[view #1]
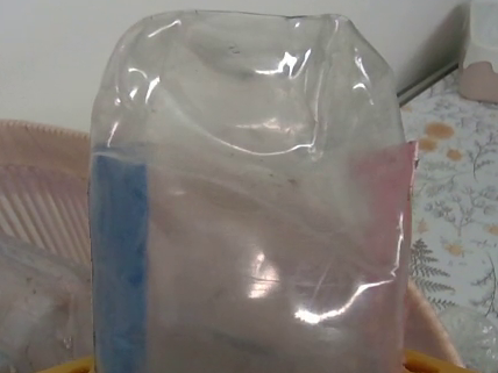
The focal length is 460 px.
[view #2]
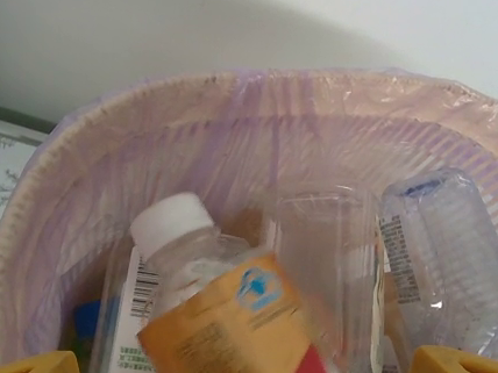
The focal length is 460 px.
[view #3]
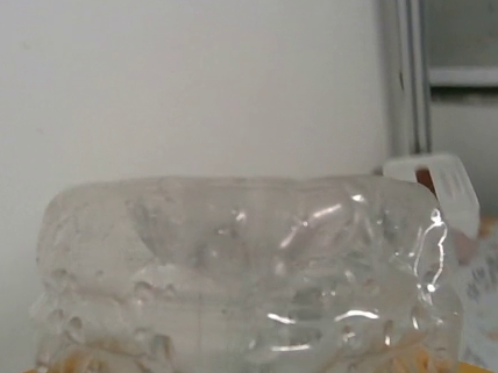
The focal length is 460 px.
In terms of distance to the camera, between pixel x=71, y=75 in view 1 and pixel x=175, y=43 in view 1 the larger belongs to pixel x=71, y=75 in view 1.
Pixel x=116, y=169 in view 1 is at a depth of 6.7 cm.
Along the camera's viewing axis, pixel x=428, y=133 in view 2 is 22.8 cm out.
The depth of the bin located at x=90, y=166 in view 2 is 14.5 cm.
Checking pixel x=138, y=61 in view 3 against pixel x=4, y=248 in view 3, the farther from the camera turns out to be pixel x=138, y=61 in view 3.
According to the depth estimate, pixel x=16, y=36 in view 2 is 40.0 cm from the camera.
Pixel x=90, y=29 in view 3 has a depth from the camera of 40.3 cm.
